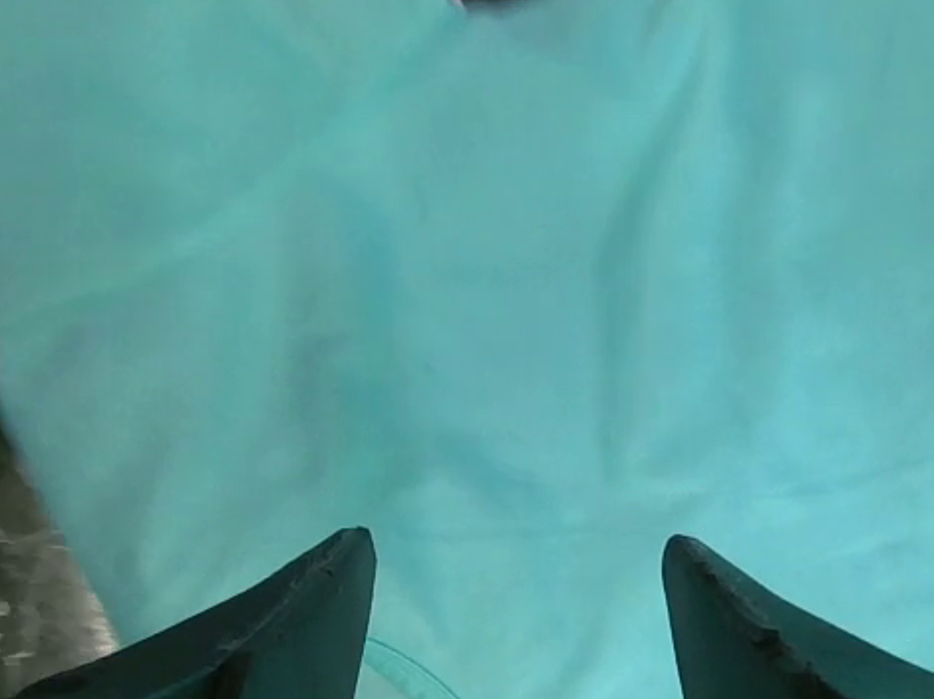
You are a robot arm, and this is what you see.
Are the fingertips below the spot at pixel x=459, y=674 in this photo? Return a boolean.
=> False
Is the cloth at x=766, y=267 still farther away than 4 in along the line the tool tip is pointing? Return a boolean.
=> True
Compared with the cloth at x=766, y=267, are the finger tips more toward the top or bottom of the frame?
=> Bottom
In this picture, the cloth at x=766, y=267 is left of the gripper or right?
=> right
